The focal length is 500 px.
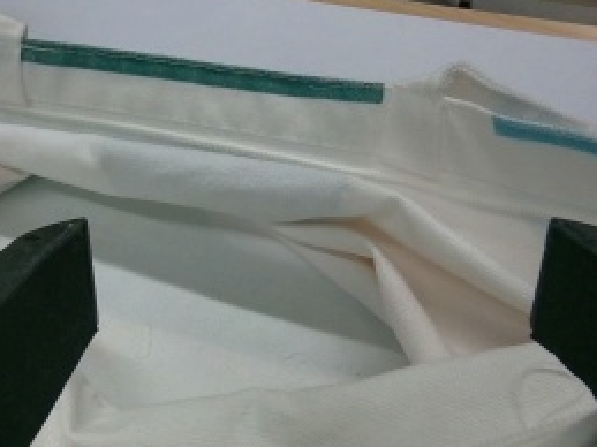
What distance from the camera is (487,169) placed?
0.156 meters

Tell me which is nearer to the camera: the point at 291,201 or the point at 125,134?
the point at 291,201

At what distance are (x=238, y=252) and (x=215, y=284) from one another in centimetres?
2.0

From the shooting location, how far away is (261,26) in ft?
1.309

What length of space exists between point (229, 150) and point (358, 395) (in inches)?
4.22

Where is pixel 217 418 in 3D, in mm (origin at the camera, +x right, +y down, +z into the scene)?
(-22, 53, 137)

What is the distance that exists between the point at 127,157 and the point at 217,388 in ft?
0.292

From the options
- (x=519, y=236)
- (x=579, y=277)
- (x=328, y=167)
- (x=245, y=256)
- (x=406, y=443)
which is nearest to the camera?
(x=579, y=277)

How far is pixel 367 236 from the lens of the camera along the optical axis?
172 millimetres

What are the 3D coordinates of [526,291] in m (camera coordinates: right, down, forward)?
(0.064, 0.019, 0.144)

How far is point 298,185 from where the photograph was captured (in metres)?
0.169

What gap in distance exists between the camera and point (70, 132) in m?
0.203

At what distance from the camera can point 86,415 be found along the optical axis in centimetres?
14.2

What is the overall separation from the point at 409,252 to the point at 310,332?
0.160 ft

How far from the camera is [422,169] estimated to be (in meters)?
0.171

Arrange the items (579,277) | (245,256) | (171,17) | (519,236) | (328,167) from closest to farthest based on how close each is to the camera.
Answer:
(579,277), (519,236), (328,167), (245,256), (171,17)

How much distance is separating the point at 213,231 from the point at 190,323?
0.159ft

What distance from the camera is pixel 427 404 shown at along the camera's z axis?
0.126m

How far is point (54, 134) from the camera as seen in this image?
0.192 m

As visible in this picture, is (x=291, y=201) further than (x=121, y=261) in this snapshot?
No

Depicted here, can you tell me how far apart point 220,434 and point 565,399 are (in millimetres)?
85

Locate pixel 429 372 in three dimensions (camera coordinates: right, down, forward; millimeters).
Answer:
(33, 38, 131)

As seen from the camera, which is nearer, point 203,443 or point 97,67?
point 203,443
